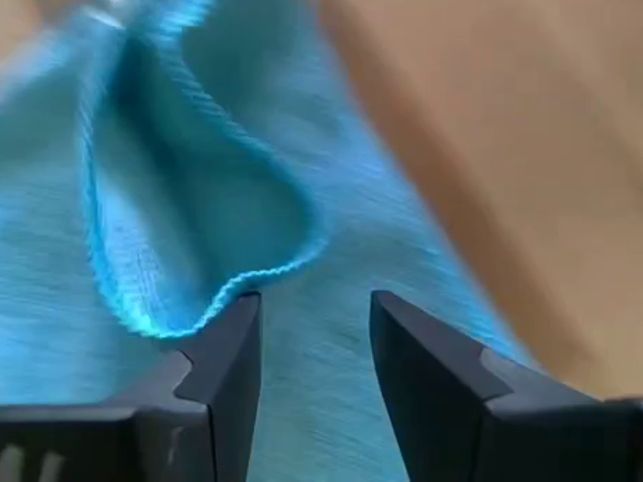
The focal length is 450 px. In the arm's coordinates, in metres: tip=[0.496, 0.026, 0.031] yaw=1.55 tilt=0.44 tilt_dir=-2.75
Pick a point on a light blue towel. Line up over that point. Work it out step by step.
Light blue towel: pixel (161, 164)
Spot straight below the gripper: (330, 299)
Error right in the image ≈ -0.050 m
Error up in the image ≈ 0.040 m
Image right, in the arm's axes = (cos(yaw), sin(yaw)) = (cos(1.55), sin(1.55)) = (0.021, 1.000)
Image up, in the arm's axes = (-sin(yaw), cos(yaw)) = (-1.000, 0.021)
Move = error right · image right + error up · image up = -0.050 · (0.021, 1.000) + 0.040 · (-1.000, 0.021) = (-0.041, -0.049) m
Target = tip + move = (0.496, 0.026) + (-0.041, -0.049) = (0.455, -0.023) m
Distance to move = √((-0.041)² + (-0.049)²) = 0.064 m
Lined up before the move (within 0.02 m)? 0.064 ≥ 0.02, so no
